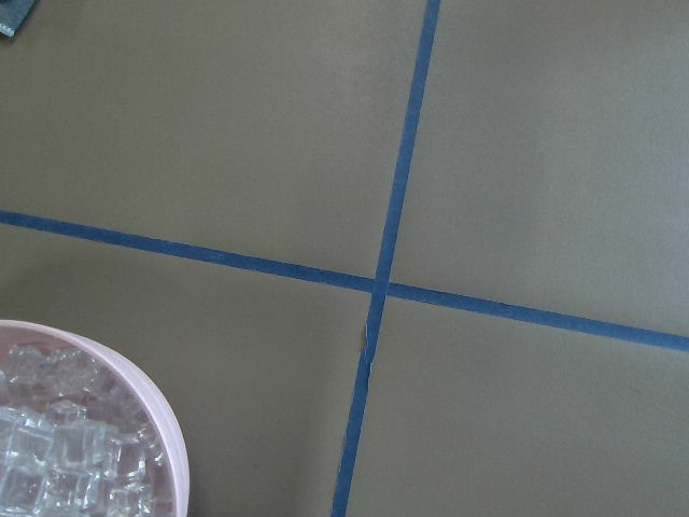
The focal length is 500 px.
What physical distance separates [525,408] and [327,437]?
140 millimetres

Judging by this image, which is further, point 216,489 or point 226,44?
point 226,44

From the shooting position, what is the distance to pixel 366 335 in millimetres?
355

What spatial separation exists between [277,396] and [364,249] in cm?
12.2

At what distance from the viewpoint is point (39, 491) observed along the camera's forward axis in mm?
294

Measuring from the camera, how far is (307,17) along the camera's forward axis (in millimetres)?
380

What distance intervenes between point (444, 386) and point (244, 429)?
0.144 metres

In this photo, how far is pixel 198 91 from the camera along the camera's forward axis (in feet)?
1.237

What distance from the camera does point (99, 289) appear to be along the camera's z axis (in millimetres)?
365

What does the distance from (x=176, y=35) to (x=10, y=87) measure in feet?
0.442

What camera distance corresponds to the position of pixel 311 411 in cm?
35.1

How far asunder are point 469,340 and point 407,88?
0.191 meters

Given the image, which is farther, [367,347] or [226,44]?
[226,44]

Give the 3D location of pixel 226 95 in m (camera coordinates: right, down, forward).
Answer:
(-0.090, -0.122, 0.376)

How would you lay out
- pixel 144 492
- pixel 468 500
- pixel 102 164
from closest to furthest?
pixel 144 492 < pixel 468 500 < pixel 102 164

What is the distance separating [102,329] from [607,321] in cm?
36.2

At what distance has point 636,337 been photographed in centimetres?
34.9

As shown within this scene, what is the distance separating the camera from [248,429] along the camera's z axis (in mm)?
352

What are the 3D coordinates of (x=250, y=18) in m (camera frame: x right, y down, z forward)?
(-0.073, -0.182, 0.381)

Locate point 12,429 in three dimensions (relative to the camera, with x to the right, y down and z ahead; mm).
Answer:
(-198, 102, 294)

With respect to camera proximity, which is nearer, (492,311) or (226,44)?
(492,311)

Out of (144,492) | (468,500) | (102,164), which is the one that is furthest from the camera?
(102,164)

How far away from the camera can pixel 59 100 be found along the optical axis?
0.380 meters
